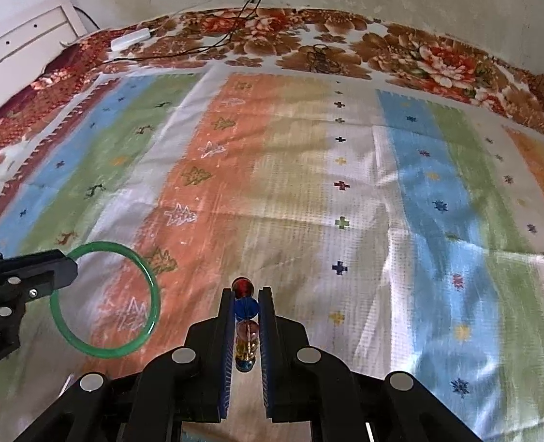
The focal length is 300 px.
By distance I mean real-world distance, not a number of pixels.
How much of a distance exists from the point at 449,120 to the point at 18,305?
68.0cm

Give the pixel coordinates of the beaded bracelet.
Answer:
[245,323]

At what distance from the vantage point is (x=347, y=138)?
440 mm

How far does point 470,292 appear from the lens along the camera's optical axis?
26.7 centimetres

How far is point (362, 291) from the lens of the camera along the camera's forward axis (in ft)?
0.898

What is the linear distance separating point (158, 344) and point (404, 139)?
454mm

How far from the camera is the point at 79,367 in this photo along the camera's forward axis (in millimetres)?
213

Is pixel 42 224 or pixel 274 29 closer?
pixel 42 224

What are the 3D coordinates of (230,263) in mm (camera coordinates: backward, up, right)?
(-302, -44, -43)

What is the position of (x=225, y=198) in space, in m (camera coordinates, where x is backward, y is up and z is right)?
(-0.361, 0.028, -0.057)

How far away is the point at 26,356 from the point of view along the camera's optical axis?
0.675 feet

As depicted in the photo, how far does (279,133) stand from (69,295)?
367 mm

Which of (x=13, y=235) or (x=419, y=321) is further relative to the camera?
(x=13, y=235)

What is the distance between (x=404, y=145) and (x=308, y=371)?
449 mm

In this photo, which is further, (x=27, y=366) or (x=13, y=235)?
(x=13, y=235)

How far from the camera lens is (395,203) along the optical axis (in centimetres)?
34.9

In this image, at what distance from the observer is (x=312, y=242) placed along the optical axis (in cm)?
31.5

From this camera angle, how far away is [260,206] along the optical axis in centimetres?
34.9
